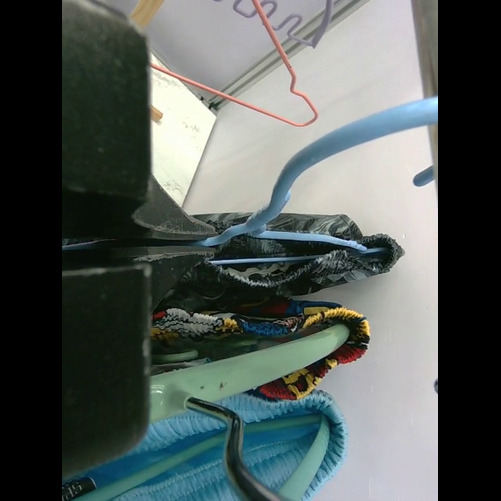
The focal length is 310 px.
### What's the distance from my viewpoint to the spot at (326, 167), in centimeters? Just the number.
43.3

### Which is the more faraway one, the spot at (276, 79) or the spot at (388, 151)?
spot at (276, 79)

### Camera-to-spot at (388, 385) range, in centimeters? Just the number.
25.0

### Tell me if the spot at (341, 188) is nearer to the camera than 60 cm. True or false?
true

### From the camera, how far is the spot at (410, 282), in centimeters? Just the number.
27.8

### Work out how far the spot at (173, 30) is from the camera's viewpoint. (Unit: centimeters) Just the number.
72.7

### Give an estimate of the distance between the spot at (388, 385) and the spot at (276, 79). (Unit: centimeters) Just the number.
67.4

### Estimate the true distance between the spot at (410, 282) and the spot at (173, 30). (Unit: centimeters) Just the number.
78.7

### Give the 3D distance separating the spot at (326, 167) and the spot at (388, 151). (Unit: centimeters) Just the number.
8.7

